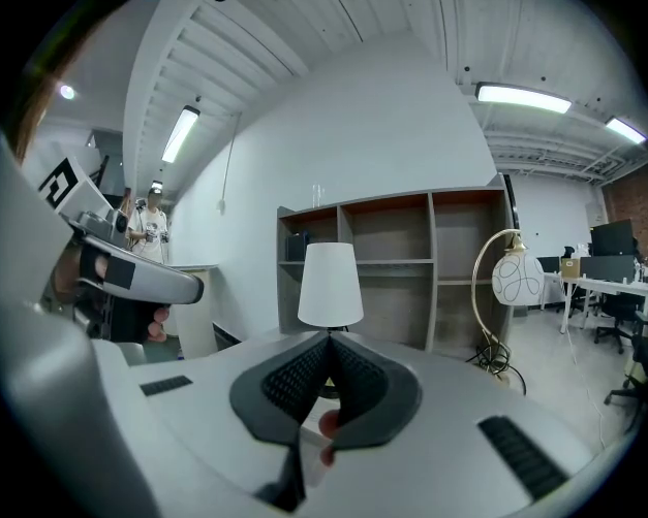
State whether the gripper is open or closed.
At least partly open.
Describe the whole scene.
A gripper with dark, textured jaws is in the foreground of a bright indoor room with white walls. Beyond it are a lamp with a plain white shade, a lamp with a curved arm and patterned shade, and a grey shelving unit. Desks and office chairs stand to the right, and a person in a white top is on the left.
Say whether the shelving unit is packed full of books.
No, the shelves are mostly empty.
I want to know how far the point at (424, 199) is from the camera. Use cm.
44.7
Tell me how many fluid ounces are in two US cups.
Two US cups equal 16 US fluid ounces.
